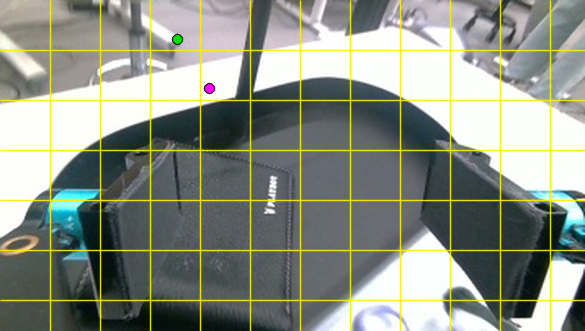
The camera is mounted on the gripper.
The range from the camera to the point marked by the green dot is 61.2 in.
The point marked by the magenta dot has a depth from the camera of 13.4 in.
